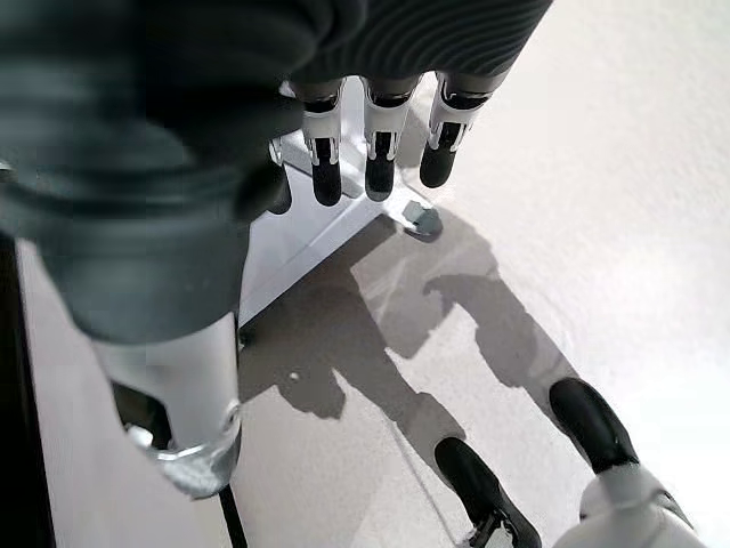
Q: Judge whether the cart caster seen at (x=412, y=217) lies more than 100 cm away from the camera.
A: No.
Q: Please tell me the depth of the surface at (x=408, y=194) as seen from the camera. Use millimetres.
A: The camera is 553 mm from the surface at (x=408, y=194).
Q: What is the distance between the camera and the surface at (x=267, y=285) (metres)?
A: The camera is 0.616 m from the surface at (x=267, y=285).
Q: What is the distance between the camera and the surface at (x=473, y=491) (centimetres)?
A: Looks like 54.2 cm.
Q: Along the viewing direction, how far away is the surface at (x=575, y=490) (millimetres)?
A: The camera is 528 mm from the surface at (x=575, y=490).
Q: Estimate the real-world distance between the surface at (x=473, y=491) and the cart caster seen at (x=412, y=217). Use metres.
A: 0.435 m or so.
